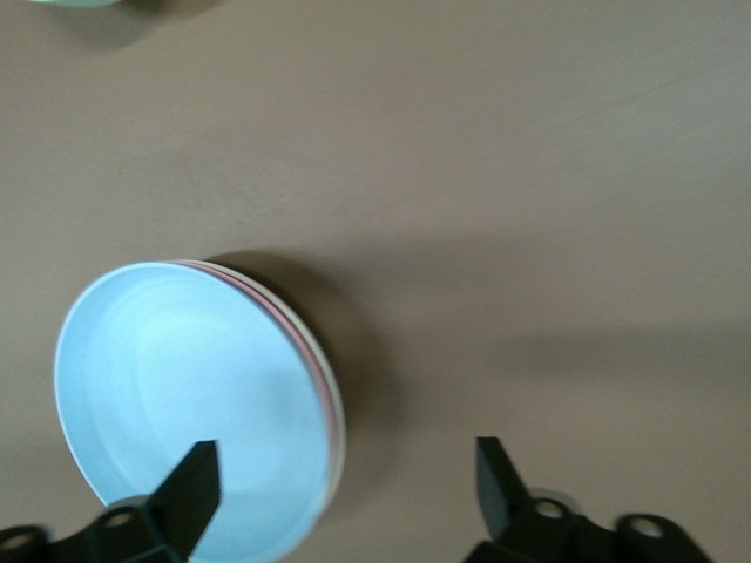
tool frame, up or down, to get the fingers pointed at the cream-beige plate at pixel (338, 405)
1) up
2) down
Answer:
2)
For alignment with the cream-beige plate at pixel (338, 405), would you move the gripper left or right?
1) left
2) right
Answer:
1)
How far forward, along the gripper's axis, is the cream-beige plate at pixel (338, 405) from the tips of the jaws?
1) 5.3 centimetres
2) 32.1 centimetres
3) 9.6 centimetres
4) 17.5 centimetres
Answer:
3)
